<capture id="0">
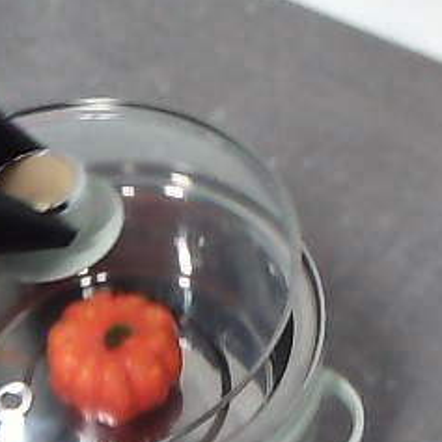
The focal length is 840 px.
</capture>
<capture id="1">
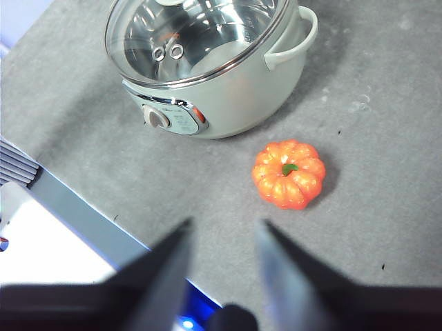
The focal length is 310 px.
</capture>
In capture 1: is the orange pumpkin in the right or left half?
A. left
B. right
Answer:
B
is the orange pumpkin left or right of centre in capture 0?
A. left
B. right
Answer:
A
